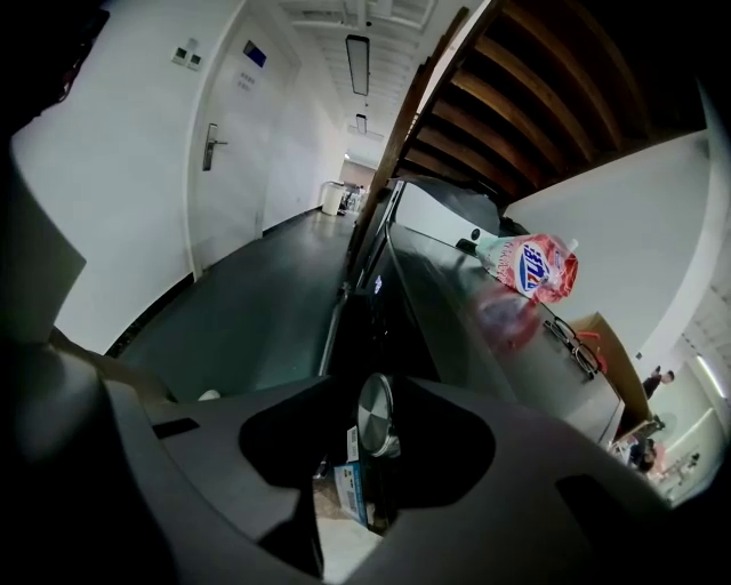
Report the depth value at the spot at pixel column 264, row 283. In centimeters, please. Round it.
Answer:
Somewhere near 134 centimeters.
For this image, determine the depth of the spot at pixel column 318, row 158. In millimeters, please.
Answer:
2859 millimeters, roughly.
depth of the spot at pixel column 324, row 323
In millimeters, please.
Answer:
About 1236 millimeters from the camera.
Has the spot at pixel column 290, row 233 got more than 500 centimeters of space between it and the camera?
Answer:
No.
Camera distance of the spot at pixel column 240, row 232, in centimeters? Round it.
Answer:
Estimated at 152 centimeters.
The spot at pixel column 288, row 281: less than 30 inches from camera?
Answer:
No.
